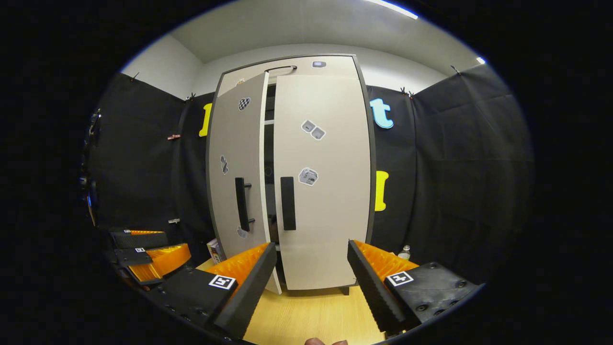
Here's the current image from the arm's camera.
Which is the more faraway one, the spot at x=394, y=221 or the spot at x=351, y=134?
spot at x=394, y=221

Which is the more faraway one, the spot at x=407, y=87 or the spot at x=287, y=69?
spot at x=407, y=87

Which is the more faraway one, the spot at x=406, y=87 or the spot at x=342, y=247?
spot at x=406, y=87

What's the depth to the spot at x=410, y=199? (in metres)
1.074

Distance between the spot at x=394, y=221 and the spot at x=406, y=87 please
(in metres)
1.458

